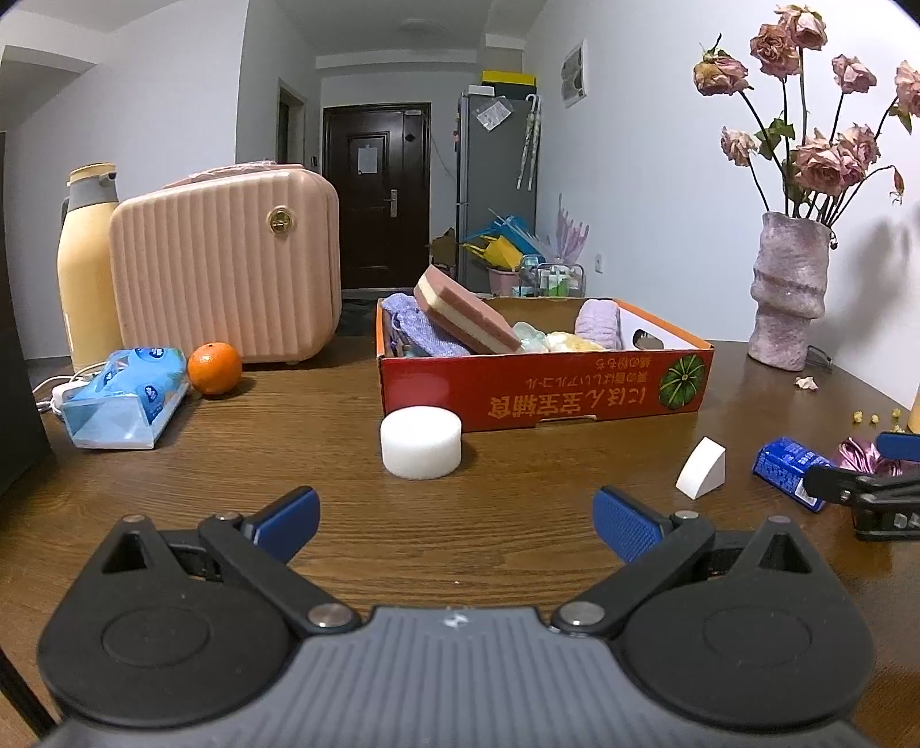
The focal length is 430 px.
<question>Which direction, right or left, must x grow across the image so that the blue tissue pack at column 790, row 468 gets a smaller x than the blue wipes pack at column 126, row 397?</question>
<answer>Left.</answer>
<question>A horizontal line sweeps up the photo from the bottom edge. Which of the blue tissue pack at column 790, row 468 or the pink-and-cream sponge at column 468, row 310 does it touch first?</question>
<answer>The blue tissue pack.</answer>
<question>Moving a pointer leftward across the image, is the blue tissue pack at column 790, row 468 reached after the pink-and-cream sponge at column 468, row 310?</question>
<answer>No.</answer>
